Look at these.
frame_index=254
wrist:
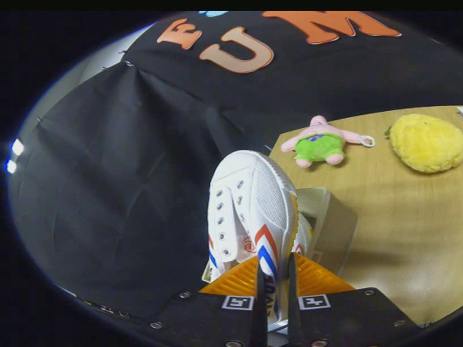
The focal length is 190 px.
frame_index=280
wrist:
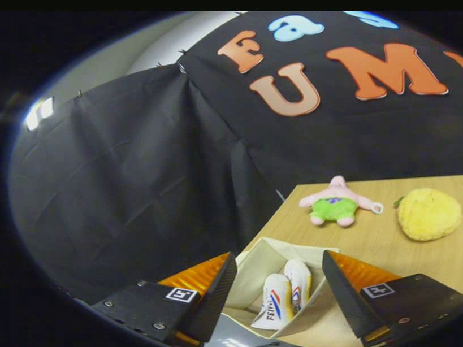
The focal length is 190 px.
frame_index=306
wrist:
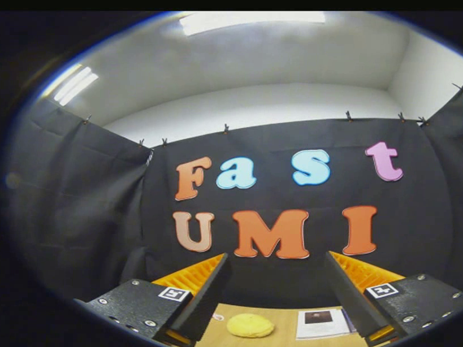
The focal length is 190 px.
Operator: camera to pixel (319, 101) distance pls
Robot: roughly 153.6cm
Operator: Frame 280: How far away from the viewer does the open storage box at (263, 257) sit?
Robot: roughly 41.5cm
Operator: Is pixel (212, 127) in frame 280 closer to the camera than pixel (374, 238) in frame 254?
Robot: no
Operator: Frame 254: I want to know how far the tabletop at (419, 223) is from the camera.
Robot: roughly 19.1cm
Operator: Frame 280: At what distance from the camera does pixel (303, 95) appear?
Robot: roughly 66.7cm
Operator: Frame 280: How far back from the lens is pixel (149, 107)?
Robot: roughly 87.1cm
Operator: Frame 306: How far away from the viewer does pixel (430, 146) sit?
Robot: roughly 52.1cm
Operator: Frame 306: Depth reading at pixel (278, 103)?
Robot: roughly 162.0cm
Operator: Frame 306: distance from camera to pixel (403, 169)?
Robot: roughly 56.2cm
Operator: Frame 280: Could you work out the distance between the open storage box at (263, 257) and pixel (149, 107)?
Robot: roughly 95.9cm
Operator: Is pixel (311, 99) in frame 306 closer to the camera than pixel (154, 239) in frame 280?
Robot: no
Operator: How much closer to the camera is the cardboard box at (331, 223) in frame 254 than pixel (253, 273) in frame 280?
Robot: 16.2cm
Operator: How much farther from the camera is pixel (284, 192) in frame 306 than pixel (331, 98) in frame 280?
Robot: 17.9cm
